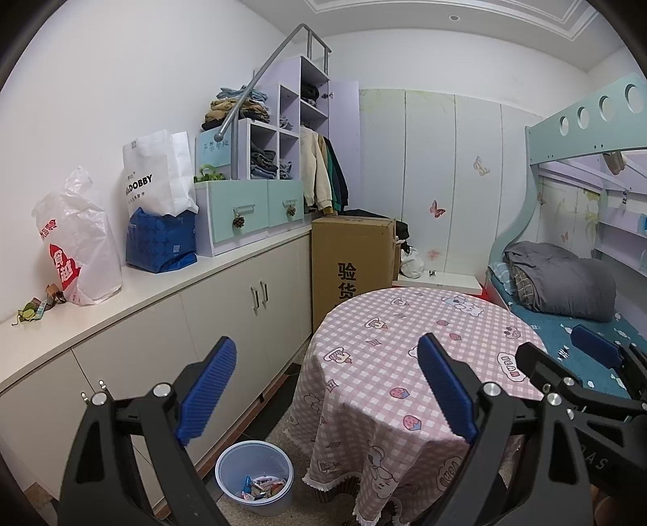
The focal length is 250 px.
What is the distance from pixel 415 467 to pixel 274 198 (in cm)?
122.5

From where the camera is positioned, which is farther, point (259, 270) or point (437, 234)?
point (437, 234)

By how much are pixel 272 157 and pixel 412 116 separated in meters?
1.201

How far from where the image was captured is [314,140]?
1.462m

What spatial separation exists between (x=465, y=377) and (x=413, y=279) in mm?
1742

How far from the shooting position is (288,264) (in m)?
1.256

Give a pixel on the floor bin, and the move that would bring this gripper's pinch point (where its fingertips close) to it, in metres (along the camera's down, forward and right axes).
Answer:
[255,478], offset (0.782, 0.565, -0.277)

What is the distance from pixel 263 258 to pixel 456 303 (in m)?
0.776

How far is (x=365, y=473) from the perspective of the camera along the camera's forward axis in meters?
0.355

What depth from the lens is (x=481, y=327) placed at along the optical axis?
1.753 ft

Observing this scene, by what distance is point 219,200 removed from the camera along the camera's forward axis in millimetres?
882

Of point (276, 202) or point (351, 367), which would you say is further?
point (276, 202)

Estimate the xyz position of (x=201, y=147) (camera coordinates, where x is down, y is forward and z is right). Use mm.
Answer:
(-648, 1081, -658)

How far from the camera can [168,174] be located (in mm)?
676

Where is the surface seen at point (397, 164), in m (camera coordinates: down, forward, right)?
(-0.831, 1.763, 0.563)

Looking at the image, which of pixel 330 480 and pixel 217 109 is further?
pixel 217 109

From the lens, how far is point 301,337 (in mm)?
1508

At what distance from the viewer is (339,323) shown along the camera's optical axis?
586 millimetres
